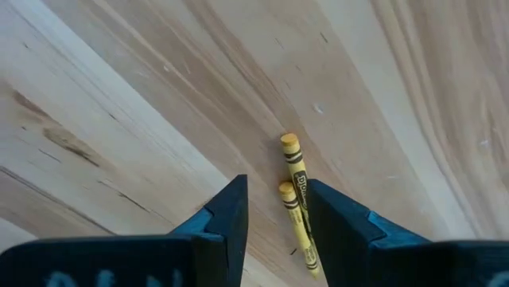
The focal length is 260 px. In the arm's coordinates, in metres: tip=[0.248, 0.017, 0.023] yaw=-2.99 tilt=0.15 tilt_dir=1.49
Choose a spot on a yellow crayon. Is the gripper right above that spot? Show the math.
Yellow crayon: at (287, 191)
Where the gripper would land: (281, 151)
Gap right in the picture ≈ 0.004 m
Gap up in the picture ≈ -0.027 m
Picture right, in the arm's axes = (cos(yaw), sin(yaw)) = (cos(-2.99), sin(-2.99)) = (-0.989, -0.151)
Picture up, in the arm's axes = (-sin(yaw), cos(yaw)) = (0.151, -0.989)
Move = gap right · picture right + gap up · picture up = 0.004 · (-0.989, -0.151) + (-0.027) · (0.151, -0.989) = (-0.008, 0.026) m
Target = tip + move = (0.248, 0.017) + (-0.008, 0.026) = (0.240, 0.043) m
Distance to move = √((-0.008)² + 0.026²) = 0.027 m
Lined up (within 0.02 m)? 0.027 ≥ 0.02, so no
